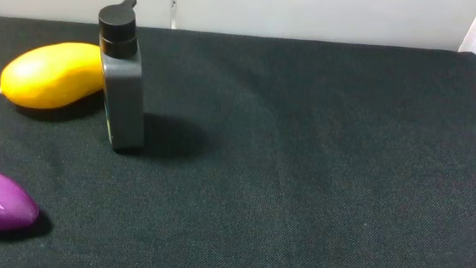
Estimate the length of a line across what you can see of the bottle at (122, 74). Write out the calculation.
Actual size ≈ 3.3 cm
Edge pixels: (104, 76), (141, 73)
Size in pixels = √((141 − 104)² + (76 − 73)²) = 37 px
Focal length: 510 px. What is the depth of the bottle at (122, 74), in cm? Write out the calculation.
Depth = focal length × actual size ÷ size in pixels = 510 × 3.3 ÷ 37 = 45.5 cm
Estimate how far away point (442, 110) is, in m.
0.60
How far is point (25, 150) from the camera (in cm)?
50.9
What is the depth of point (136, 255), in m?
0.44
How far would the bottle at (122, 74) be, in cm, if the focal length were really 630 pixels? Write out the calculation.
Depth = focal length × actual size ÷ size in pixels = 630 × 3.3 ÷ 37 = 56.2 cm
